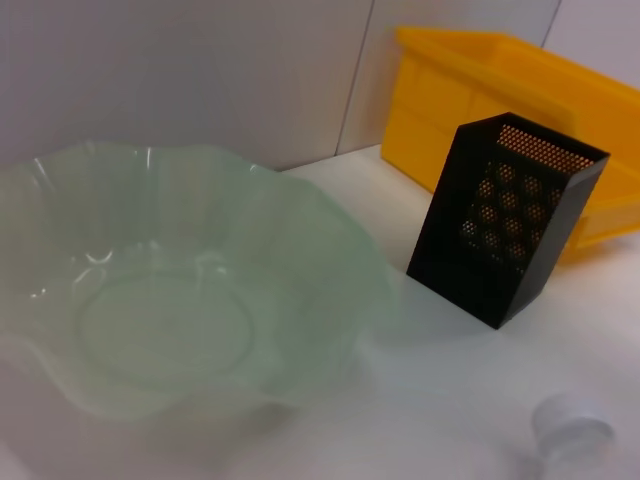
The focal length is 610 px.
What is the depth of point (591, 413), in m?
0.274
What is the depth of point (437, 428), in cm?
30.3
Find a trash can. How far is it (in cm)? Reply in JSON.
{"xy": [470, 111], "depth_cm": 47.5}
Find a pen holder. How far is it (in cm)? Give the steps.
Location: (500, 230)
Endpoints: (453, 303), (542, 126)
Span in the image = √((542 − 453)² + (303 − 126)²) = 198 px
Real span ≈ 12.8 cm
Distance from the camera = focal length × real span / span in the image = 610 × 12.8 / 198 = 39.4 cm
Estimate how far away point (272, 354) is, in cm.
32.2
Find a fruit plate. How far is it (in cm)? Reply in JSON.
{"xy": [340, 230], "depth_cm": 35.2}
